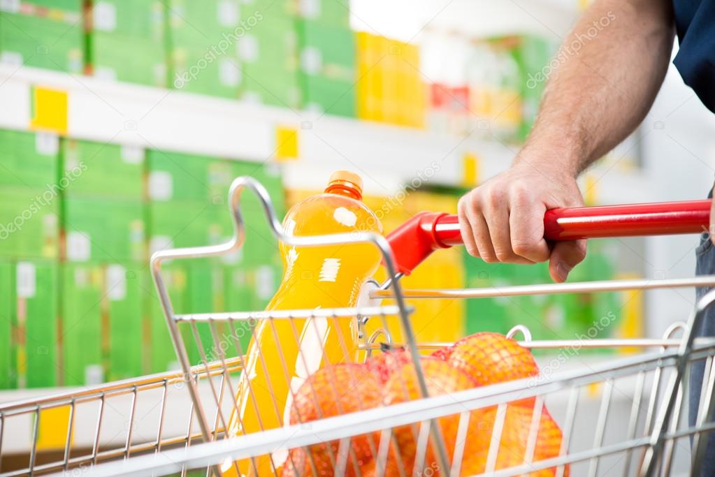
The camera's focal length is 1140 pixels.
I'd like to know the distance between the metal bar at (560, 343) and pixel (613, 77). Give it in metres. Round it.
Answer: around 0.5 metres
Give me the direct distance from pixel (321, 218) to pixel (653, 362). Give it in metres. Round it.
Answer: around 0.5 metres
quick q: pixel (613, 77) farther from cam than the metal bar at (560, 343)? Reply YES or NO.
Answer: YES
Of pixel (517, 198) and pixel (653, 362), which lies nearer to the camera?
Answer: pixel (653, 362)
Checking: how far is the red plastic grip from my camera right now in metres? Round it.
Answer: around 1.2 metres
